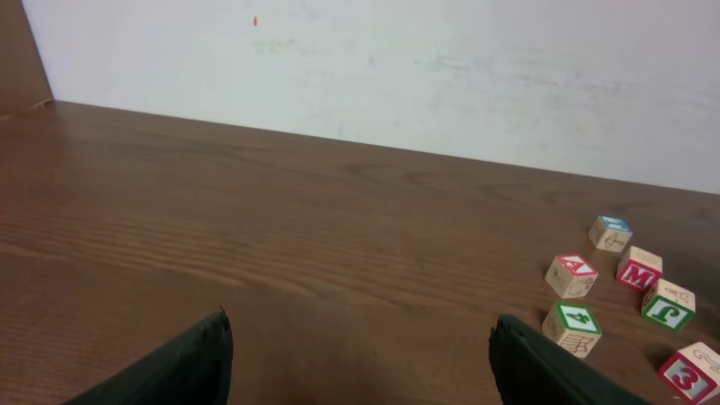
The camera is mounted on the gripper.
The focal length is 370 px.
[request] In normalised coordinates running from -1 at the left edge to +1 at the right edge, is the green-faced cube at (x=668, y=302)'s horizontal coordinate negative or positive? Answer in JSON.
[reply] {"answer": "positive"}
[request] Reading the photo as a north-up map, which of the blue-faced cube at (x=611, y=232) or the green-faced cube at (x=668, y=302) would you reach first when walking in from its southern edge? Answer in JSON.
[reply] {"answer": "the green-faced cube"}
